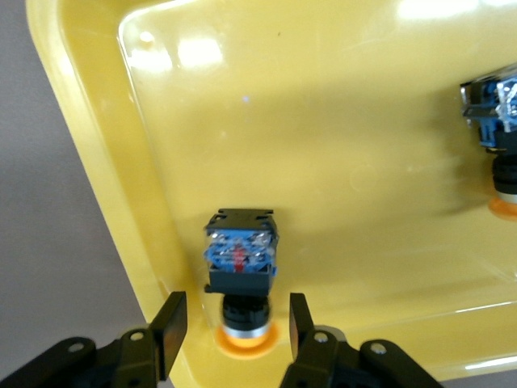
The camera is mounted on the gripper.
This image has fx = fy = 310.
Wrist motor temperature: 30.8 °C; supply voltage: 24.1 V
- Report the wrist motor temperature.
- The wrist motor temperature is 30.8 °C.
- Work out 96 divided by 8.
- 96 divided by 8 is 12.
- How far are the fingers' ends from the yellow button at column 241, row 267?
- 22 millimetres
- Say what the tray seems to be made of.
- It seems to be made of glossy plastic.
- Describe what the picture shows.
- Two parts that look like push-button switches, with blue and black bodies and orange ends, lie in a yellow tray on a grey surface, with black gripper fingers reaching in from the bottom.
